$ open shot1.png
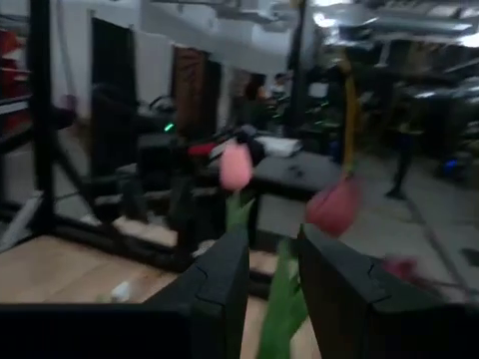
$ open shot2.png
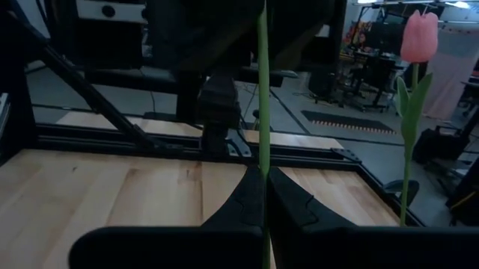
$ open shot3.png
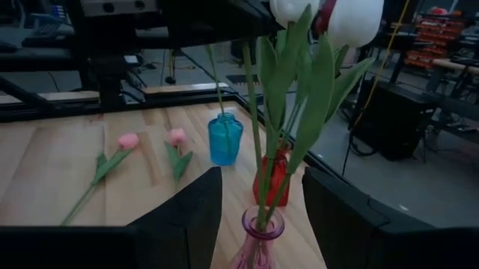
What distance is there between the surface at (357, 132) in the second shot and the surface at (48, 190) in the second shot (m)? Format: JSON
{"answer_m": 3.43}
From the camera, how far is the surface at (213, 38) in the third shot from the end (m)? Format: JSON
{"answer_m": 5.35}
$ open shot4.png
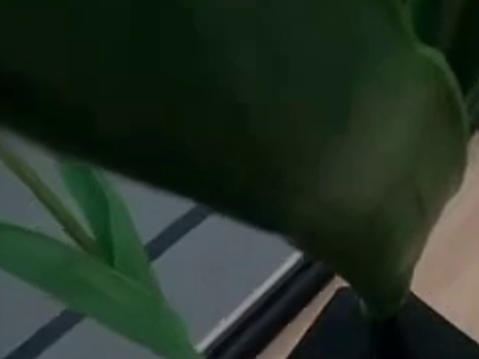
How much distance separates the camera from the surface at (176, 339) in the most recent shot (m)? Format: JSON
{"answer_m": 0.20}
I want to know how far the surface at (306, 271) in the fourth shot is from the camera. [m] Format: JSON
{"answer_m": 0.44}
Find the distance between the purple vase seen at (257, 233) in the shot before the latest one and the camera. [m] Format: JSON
{"answer_m": 0.19}
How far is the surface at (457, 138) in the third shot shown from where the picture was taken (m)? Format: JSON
{"answer_m": 2.60}
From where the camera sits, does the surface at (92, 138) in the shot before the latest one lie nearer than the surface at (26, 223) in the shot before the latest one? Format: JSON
{"answer": false}
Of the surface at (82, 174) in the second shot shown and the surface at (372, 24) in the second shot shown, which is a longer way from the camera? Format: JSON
{"answer": "surface at (372, 24) in the second shot shown"}
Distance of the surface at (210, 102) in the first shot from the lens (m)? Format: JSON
{"answer_m": 5.21}
